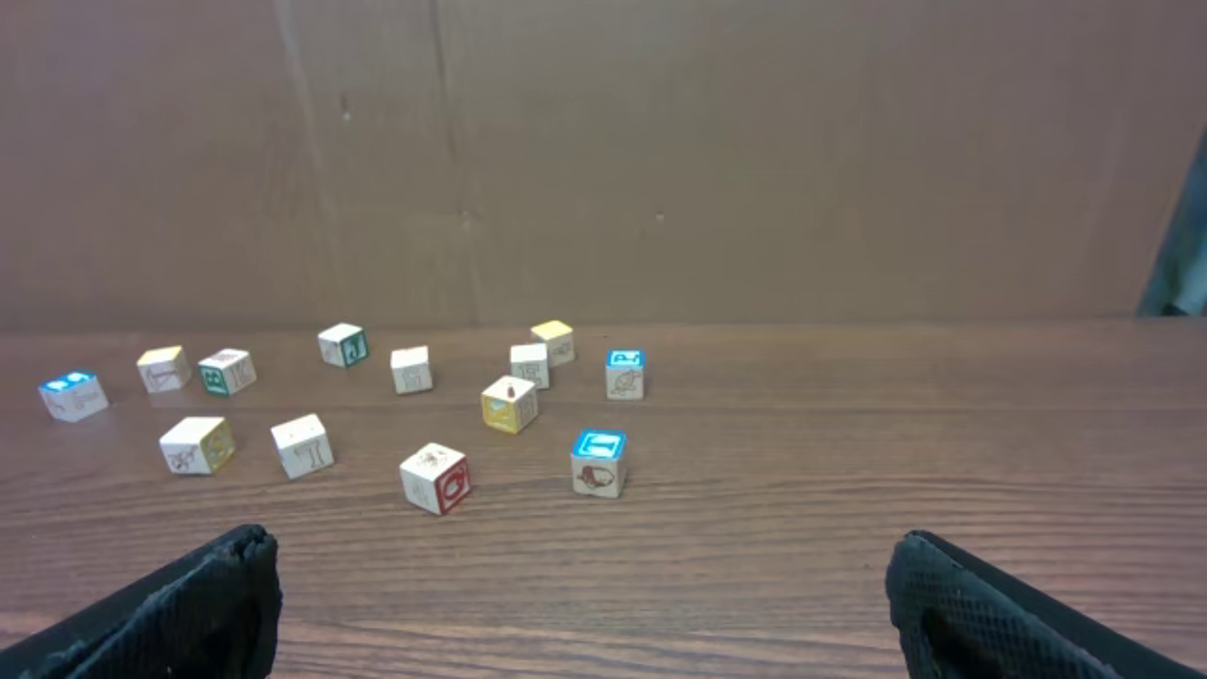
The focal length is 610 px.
> how wide the wooden cube at (434, 472) is? Tell me briefly.
Measured across, the wooden cube at (434, 472) comes to 4.4 cm.
> From where the camera stands, is the wooden cube at (434, 472) or the green-faced cube at (229, 370) closer? Answer in a sentence.
Of the two, the wooden cube at (434, 472) and the green-faced cube at (229, 370), the one nearest the camera is the wooden cube.
